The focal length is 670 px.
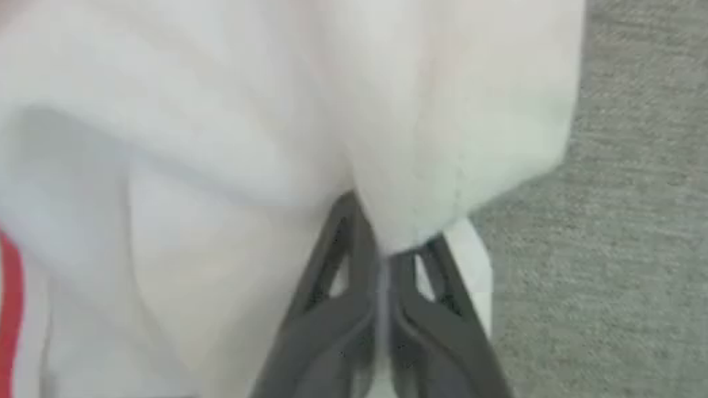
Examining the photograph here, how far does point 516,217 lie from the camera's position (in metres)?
0.11

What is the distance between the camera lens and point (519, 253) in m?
0.11

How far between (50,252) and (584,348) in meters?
0.09

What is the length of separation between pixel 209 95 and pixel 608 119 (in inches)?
2.44

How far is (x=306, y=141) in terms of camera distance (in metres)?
0.10

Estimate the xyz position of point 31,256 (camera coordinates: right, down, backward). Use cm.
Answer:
(-5.3, 0.9, -11.1)

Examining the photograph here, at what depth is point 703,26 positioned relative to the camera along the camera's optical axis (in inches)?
3.95

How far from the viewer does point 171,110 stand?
0.330 ft

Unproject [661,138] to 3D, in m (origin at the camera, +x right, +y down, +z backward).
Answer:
(0.048, -0.010, -0.104)

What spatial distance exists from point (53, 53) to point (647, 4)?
0.09m

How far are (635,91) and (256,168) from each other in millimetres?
60

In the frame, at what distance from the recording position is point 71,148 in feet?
0.34

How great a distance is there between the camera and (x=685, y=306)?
110 mm

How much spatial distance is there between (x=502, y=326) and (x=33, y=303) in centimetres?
8.0

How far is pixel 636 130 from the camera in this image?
0.341 feet

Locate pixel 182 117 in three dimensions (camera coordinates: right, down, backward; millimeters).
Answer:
(-26, -13, -101)

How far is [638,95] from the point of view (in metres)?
0.10
